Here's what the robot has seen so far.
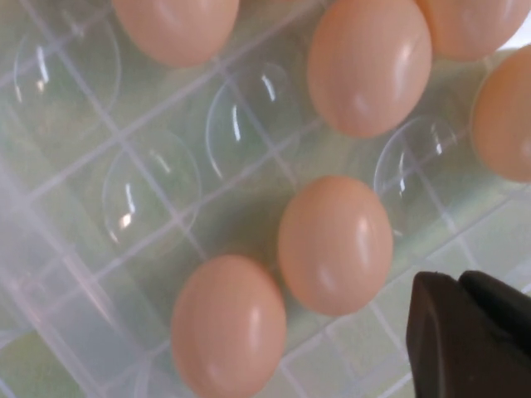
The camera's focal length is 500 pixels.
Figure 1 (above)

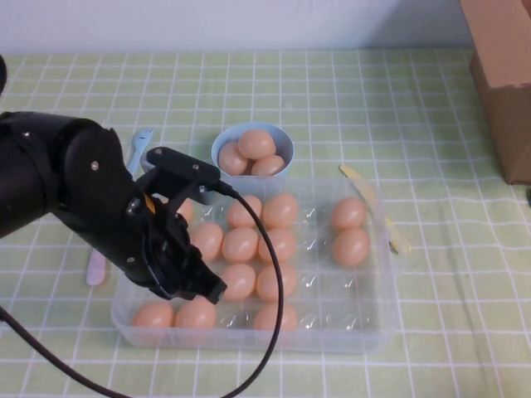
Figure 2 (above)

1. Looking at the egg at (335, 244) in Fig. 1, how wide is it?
41 mm.
